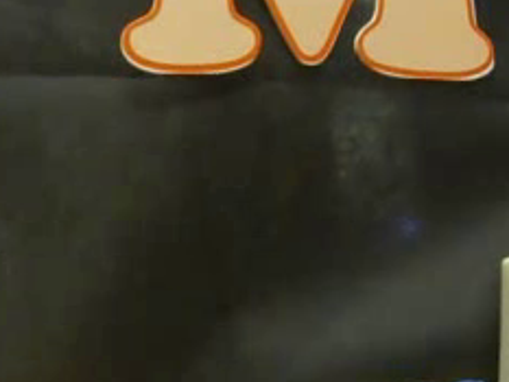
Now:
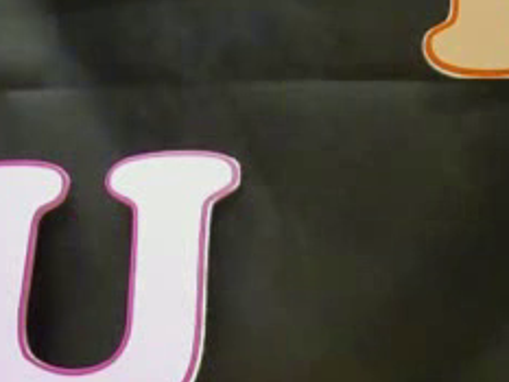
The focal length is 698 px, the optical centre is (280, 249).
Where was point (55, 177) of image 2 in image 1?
out of view
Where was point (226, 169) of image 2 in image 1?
out of view
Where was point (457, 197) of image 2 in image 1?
[156, 196]
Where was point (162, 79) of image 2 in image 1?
out of view
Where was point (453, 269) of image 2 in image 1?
[152, 270]
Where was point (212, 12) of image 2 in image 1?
out of view
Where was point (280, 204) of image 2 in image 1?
out of view
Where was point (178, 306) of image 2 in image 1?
out of view
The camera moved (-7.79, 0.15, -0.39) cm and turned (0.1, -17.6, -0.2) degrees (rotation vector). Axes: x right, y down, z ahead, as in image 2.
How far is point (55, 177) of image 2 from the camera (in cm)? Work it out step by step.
In image 1: out of view, so can't triangulate
Estimated depth ≈ 59.9 cm
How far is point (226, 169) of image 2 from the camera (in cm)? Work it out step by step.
In image 1: out of view, so can't triangulate
Estimated depth ≈ 60.9 cm
